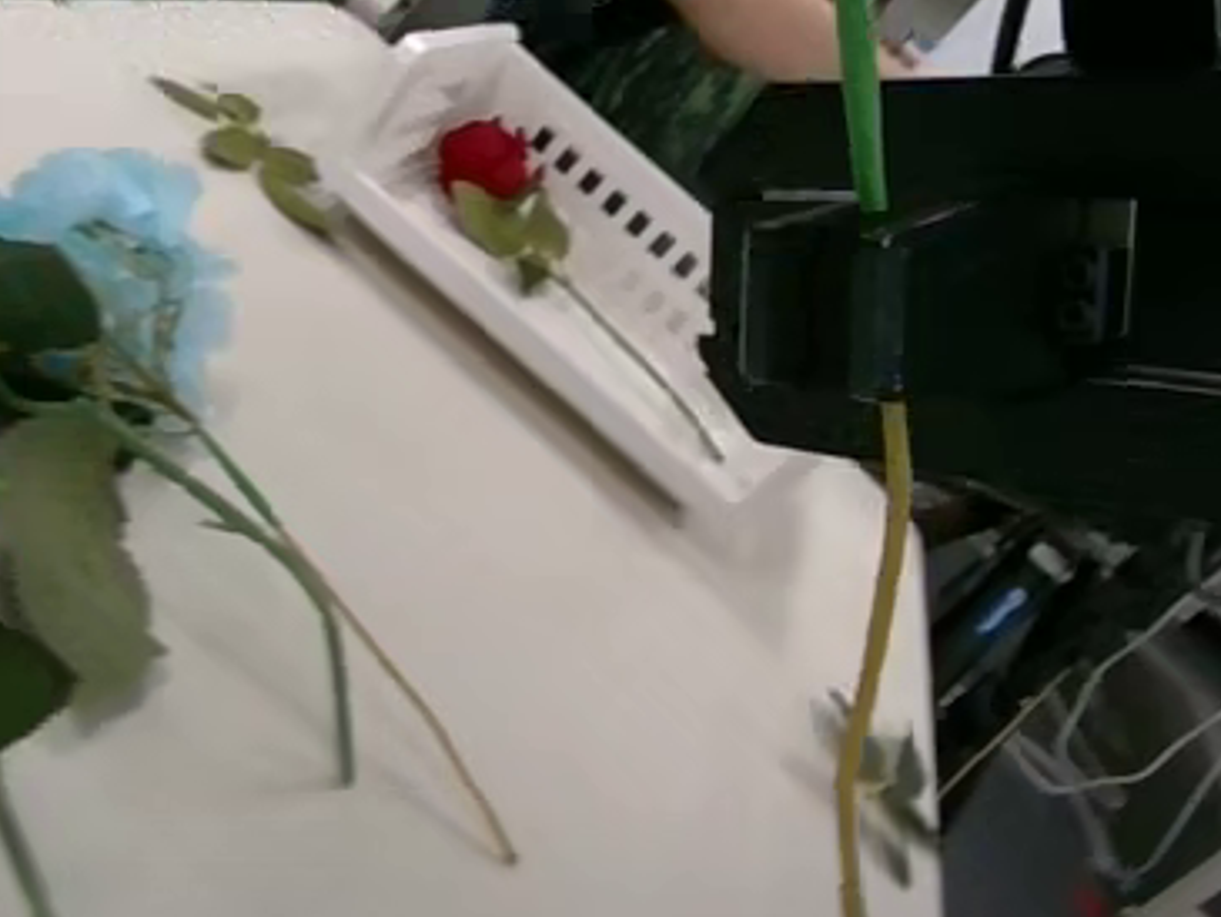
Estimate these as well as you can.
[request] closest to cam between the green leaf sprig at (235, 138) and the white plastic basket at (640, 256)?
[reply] The green leaf sprig.
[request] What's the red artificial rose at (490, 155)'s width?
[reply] ~0.066 metres.
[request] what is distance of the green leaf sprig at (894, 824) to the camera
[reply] ~0.718 metres.
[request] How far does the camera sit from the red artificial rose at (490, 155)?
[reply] ~0.941 metres.
